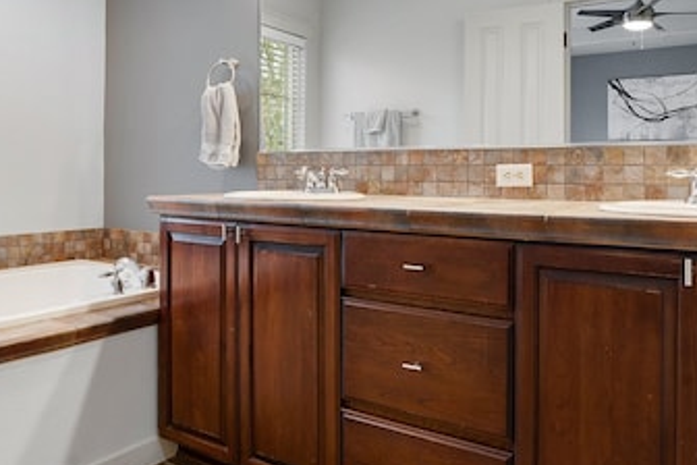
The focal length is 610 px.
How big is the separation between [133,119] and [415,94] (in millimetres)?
1642

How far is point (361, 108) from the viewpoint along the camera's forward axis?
7.86 ft

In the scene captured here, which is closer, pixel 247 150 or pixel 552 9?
pixel 552 9

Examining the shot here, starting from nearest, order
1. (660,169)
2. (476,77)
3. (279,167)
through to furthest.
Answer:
1. (660,169)
2. (476,77)
3. (279,167)

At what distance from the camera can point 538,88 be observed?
199 cm

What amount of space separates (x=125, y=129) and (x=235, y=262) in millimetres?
1545

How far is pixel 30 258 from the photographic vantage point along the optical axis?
3017 mm

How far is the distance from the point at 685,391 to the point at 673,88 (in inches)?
36.0

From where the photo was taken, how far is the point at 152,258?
3.14 metres

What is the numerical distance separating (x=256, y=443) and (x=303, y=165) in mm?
1107

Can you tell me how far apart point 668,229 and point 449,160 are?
1020mm

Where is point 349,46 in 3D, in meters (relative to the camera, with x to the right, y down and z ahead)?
(0.01, -0.76, 2.41)

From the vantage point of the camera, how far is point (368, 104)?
238 centimetres

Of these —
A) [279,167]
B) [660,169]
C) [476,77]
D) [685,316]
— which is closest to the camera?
[685,316]

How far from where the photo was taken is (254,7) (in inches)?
104

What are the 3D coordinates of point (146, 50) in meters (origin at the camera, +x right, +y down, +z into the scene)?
(-1.04, -0.94, 3.07)

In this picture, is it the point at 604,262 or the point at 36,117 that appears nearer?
the point at 604,262

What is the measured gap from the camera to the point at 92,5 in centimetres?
316

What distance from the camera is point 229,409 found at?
2122 millimetres

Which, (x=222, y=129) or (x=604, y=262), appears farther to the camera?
(x=222, y=129)

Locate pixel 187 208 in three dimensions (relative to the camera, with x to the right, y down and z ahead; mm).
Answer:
(-560, -91, 2135)

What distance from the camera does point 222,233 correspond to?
2065 mm

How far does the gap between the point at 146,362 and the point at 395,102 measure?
53.9 inches
